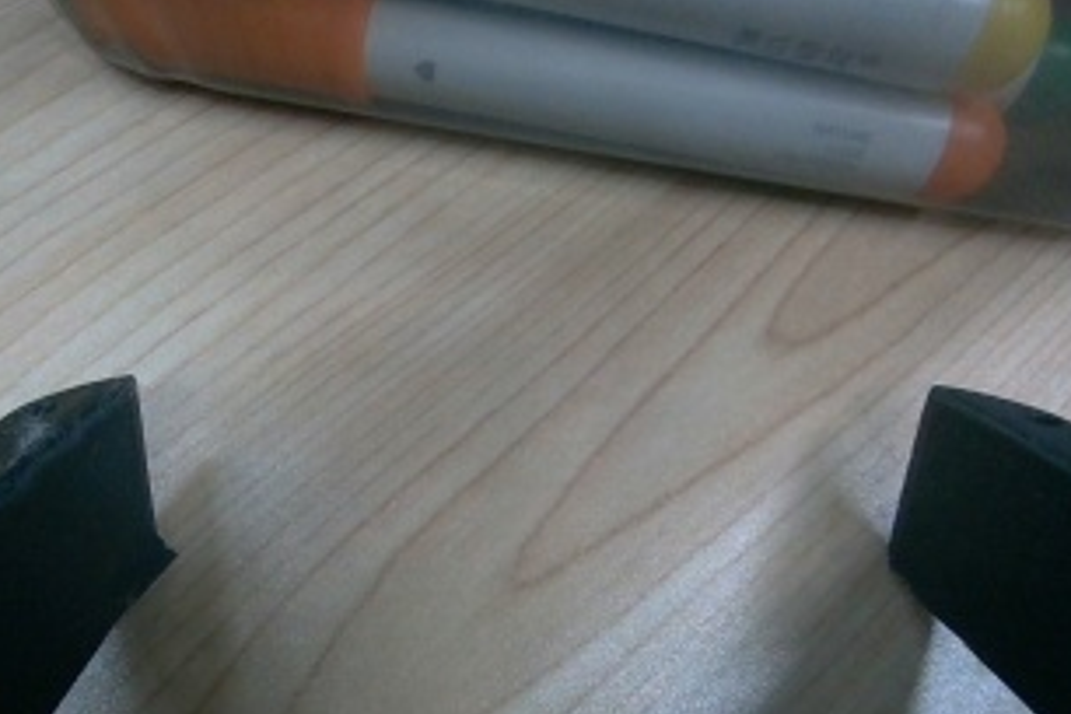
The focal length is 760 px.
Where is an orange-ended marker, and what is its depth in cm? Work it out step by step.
Position in the image: (351, 43)
Edges: (529, 130), (549, 20)
Apparent size = sqrt((549 - 529)^2 + (130 - 20)^2) = 112 px
Real size: about 1.6 cm
Depth = focal length * real size / apparent size = 760 * 1.6 / 112 = 10.9 cm
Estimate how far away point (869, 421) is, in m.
0.106
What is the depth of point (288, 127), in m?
0.126
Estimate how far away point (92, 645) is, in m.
0.075
